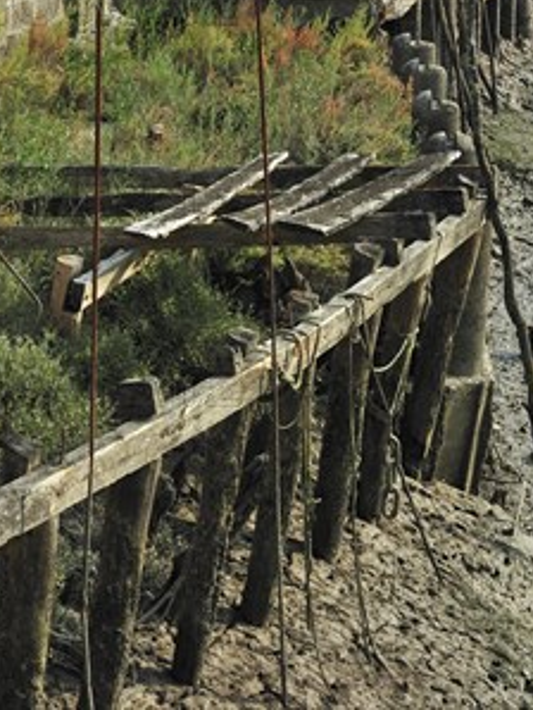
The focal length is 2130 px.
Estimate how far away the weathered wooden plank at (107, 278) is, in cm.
803.9
